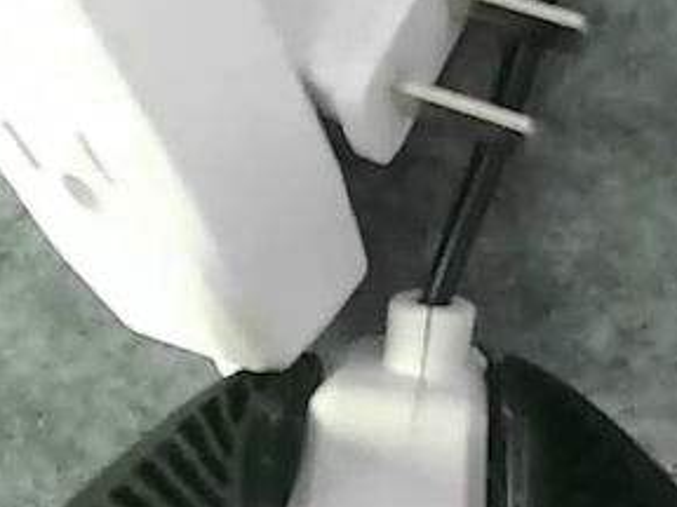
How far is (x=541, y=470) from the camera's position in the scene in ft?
0.341

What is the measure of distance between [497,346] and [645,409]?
0.018 metres

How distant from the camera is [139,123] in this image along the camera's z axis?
9.0 centimetres

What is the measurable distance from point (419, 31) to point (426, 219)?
0.026 metres

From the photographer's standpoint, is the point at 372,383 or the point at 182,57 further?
the point at 372,383

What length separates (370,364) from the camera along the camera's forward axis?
0.114 m

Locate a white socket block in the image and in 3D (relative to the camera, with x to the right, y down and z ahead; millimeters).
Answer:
[128, 102], at (-17, -12, 89)

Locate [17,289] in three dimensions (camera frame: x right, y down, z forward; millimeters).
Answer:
(-38, 4, 132)

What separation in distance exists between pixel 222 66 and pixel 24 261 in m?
0.049

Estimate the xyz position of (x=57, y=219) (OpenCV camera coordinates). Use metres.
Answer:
(-0.028, -0.003, 0.109)

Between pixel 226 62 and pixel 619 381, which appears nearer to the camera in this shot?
pixel 226 62

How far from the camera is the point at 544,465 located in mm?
104

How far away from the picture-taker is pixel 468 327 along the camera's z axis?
0.372 ft

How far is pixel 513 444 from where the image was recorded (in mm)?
110

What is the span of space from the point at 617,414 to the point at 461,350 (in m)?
0.019

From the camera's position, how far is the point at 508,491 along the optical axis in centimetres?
10.9

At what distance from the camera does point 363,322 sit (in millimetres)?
128
